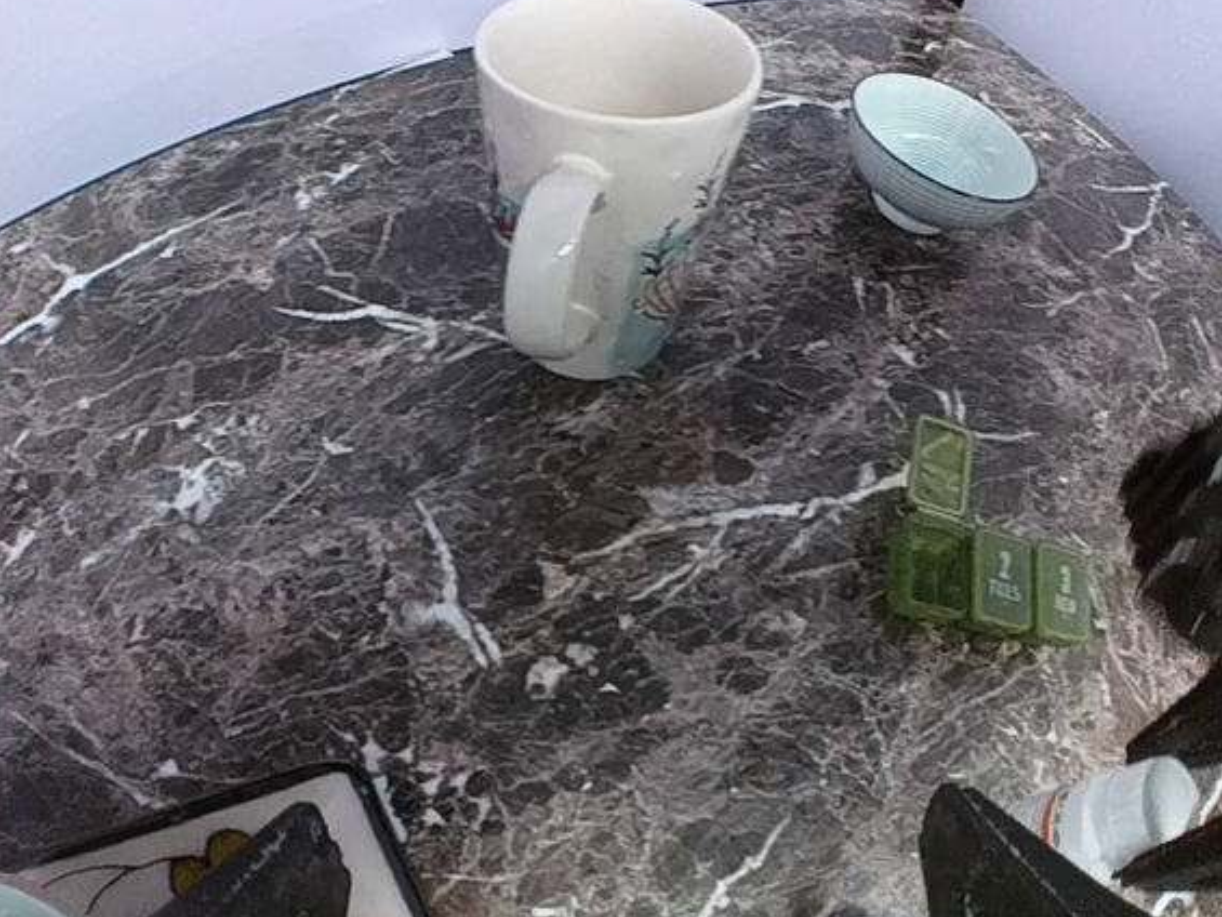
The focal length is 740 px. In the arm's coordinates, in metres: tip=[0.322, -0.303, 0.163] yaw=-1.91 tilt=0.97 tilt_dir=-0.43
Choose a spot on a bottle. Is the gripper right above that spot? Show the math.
Bottle: at (1106, 818)
Where the gripper would land: (583, 852)
Error right in the picture ≈ 0.125 m
Error up in the picture ≈ -0.007 m (measured parallel to the ground, though from here the point appears above the landing spot)
Picture right, in the arm's axes = (cos(yaw), sin(yaw)) = (cos(-1.91), sin(-1.91)) = (-0.333, -0.943)
Picture up, in the arm's axes = (-sin(yaw), cos(yaw)) = (0.943, -0.333)
Move = error right × picture right + error up × picture up = 0.125 × (-0.333, -0.943) + (-0.007) × (0.943, -0.333) = (-0.048, -0.116) m
Goal = tip + move = (0.322, -0.303) + (-0.048, -0.116) = (0.274, -0.419) m
Distance to move = √((-0.048)² + (-0.116)²) = 0.126 m
Lined up (within 0.02 m)? 0.126 ≥ 0.02, so no
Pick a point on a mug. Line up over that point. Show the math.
Mug: at (617, 87)
Where the gripper would land: (583, 852)
Error right in the picture ≈ 0.003 m
Error up in the picture ≈ 0.251 m
Picture right, in the arm's axes = (cos(yaw), sin(yaw)) = (cos(-1.91), sin(-1.91)) = (-0.333, -0.943)
Picture up, in the arm's axes = (-sin(yaw), cos(yaw)) = (0.943, -0.333)
Move = error right × picture right + error up × picture up = 0.003 × (-0.333, -0.943) + 0.251 × (0.943, -0.333) = (0.236, -0.086) m
Goal = tip + move = (0.322, -0.303) + (0.236, -0.086) = (0.558, -0.389) m
Distance to move = √(0.236² + (-0.086)²) = 0.251 m
Lined up to begin with (within 0.02 m)? 0.251 ≥ 0.02, so no
